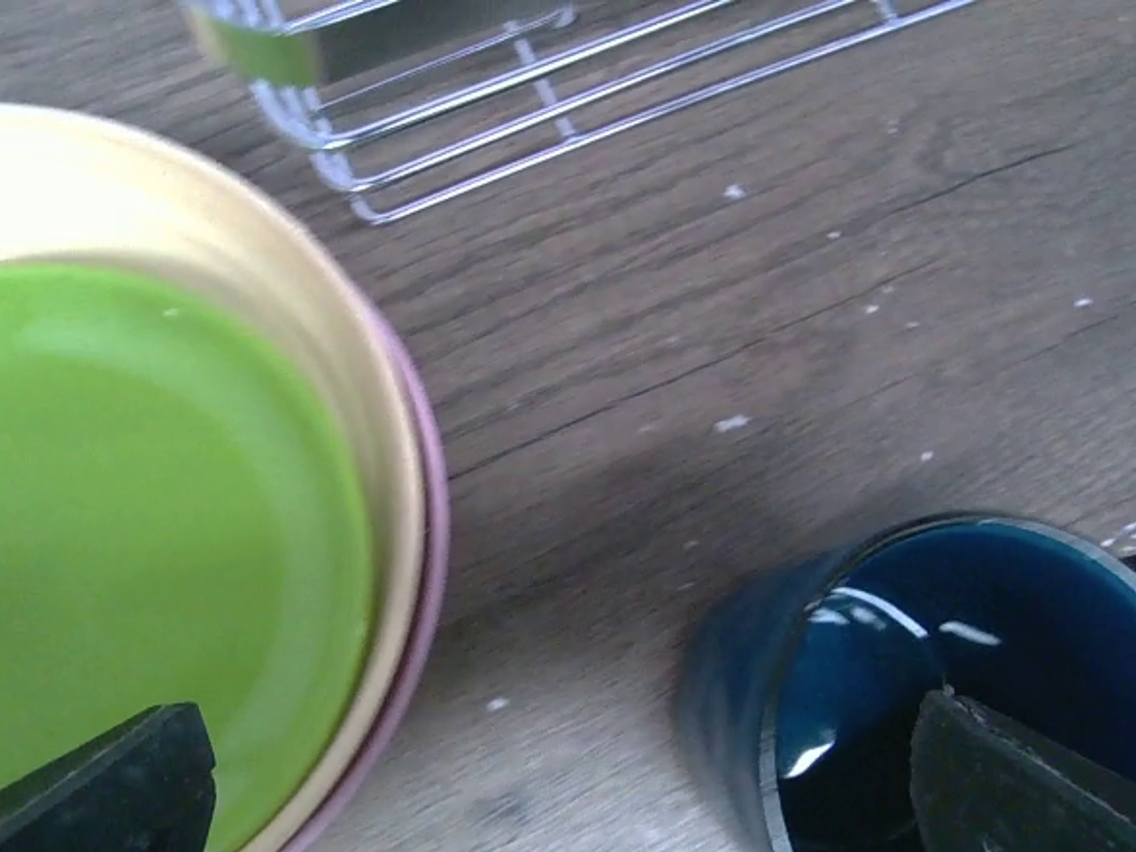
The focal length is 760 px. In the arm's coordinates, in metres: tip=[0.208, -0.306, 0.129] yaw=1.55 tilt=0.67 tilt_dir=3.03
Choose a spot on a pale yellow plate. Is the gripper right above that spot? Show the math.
Pale yellow plate: pixel (31, 182)
Where the gripper would land: (532, 693)
Error right in the image: about -0.126 m
Error up in the image: about 0.125 m
Image right, in the arm's axes = (cos(yaw), sin(yaw)) = (cos(1.55), sin(1.55)) = (0.021, 1.000)
Image up, in the arm's axes = (-sin(yaw), cos(yaw)) = (-1.000, 0.021)
Move = error right * image right + error up * image up = -0.126 * (0.021, 1.000) + 0.125 * (-1.000, 0.021) = (-0.128, -0.123) m
Target = tip + move = (0.208, -0.306) + (-0.128, -0.123) = (0.080, -0.429) m
Length of the move = sqrt((-0.128)^2 + (-0.123)^2) = 0.178 m
Lined up (within 0.02 m)? 0.178 >= 0.02, so no
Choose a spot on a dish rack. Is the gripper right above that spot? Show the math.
Dish rack: pixel (422, 101)
Where the gripper would land: (532, 693)
Error right in the image: about -0.036 m
Error up in the image: about 0.187 m
Image right, in the arm's axes = (cos(yaw), sin(yaw)) = (cos(1.55), sin(1.55)) = (0.021, 1.000)
Image up, in the arm's axes = (-sin(yaw), cos(yaw)) = (-1.000, 0.021)
Move = error right * image right + error up * image up = -0.036 * (0.021, 1.000) + 0.187 * (-1.000, 0.021) = (-0.188, -0.032) m
Target = tip + move = (0.208, -0.306) + (-0.188, -0.032) = (0.020, -0.338) m
Length of the move = sqrt((-0.188)^2 + (-0.032)^2) = 0.191 m
Lined up (within 0.02 m)? 0.191 >= 0.02, so no
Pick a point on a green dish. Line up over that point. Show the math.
Green dish: pixel (151, 539)
Where the gripper would land: (532, 693)
Error right in the image: about -0.095 m
Error up in the image: about 0.039 m
Image right, in the arm's axes = (cos(yaw), sin(yaw)) = (cos(1.55), sin(1.55)) = (0.021, 1.000)
Image up, in the arm's axes = (-sin(yaw), cos(yaw)) = (-1.000, 0.021)
Move = error right * image right + error up * image up = -0.095 * (0.021, 1.000) + 0.039 * (-1.000, 0.021) = (-0.041, -0.094) m
Target = tip + move = (0.208, -0.306) + (-0.041, -0.094) = (0.167, -0.400) m
Length of the move = sqrt((-0.041)^2 + (-0.094)^2) = 0.103 m
Lined up before the move (within 0.02 m)? 0.103 >= 0.02, so no
